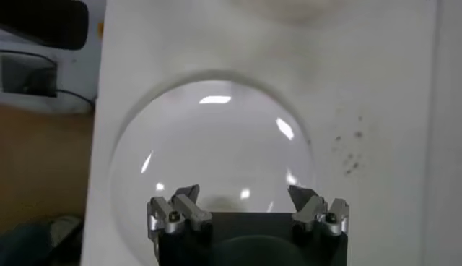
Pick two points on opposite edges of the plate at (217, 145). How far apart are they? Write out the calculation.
Actual size ~ 30.1 cm
Edge pixels: (111, 185), (300, 129)
Apparent size = sqrt((300 - 111)**2 + (185 - 129)**2) = 197 px
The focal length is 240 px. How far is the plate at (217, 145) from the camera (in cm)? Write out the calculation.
Depth = focal length * actual size / apparent size = 240 * 30.1 / 197 = 36.7 cm
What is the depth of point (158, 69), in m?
0.38
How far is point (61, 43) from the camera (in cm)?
77.5
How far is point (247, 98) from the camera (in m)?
0.37
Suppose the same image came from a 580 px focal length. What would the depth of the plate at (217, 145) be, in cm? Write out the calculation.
Depth = focal length * actual size / apparent size = 580 * 30.1 / 197 = 88.6 cm
